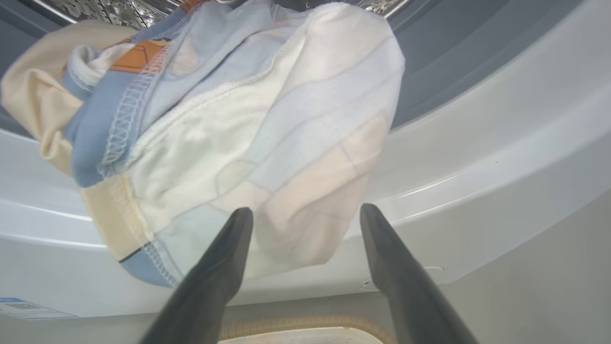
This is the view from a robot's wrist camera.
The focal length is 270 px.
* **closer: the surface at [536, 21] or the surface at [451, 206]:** The surface at [536, 21].
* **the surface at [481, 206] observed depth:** 0.180 m.
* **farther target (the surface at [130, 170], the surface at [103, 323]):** The surface at [103, 323].
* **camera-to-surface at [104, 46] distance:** 0.149 m.
